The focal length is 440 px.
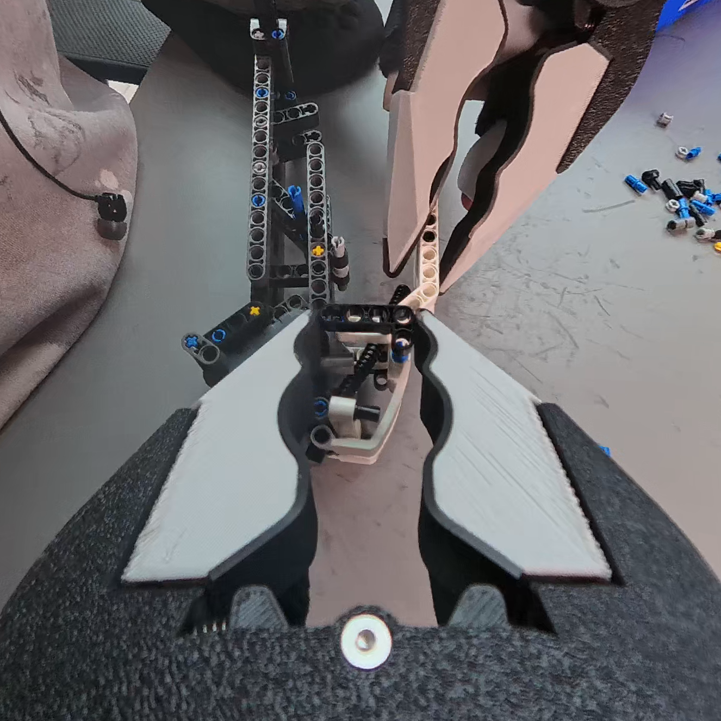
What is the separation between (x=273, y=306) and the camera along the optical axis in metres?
0.171

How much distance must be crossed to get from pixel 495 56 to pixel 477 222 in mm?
55

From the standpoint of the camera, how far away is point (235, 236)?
0.796 ft

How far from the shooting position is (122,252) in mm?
224

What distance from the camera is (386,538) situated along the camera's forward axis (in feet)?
0.620

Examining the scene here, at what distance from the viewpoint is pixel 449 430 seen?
0.088 m

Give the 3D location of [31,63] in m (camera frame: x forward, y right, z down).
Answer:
(0.188, -0.139, -0.126)

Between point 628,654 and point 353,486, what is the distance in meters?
0.148

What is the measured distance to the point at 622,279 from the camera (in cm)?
26.4

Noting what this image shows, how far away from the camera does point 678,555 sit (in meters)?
0.064

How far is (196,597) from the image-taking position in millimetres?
61

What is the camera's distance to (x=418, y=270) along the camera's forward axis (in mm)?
172

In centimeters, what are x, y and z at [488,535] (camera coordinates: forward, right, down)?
(6.8, 2.0, 2.7)

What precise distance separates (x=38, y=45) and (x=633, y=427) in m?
0.333

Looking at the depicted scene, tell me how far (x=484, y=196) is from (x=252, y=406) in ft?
0.426

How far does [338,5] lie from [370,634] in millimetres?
375

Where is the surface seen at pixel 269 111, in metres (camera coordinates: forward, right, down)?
(0.182, -0.037, -0.103)
